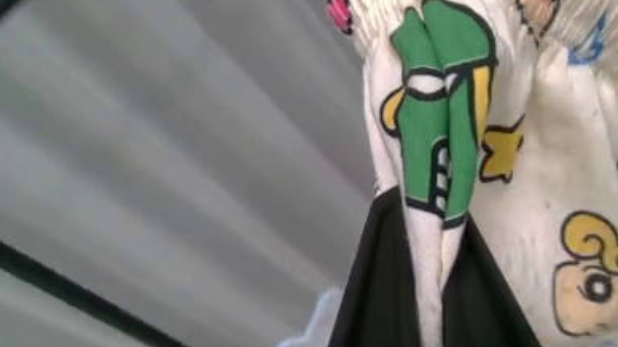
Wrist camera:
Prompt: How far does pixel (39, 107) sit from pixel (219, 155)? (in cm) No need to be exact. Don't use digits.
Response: Thirty-seven centimetres.

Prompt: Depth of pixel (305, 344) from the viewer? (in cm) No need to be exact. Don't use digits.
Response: One hundred fifty centimetres.

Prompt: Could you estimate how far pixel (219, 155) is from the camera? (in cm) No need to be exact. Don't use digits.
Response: One hundred twenty-six centimetres.

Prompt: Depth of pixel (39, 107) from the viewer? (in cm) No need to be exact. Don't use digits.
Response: One hundred seven centimetres.

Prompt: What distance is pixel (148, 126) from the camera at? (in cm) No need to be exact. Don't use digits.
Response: One hundred sixteen centimetres.

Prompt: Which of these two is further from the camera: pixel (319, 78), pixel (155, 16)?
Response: Pixel (319, 78).

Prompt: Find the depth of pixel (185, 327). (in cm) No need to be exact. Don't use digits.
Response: One hundred thirty-seven centimetres.

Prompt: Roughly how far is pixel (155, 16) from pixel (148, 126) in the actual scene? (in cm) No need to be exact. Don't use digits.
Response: Twenty-three centimetres.

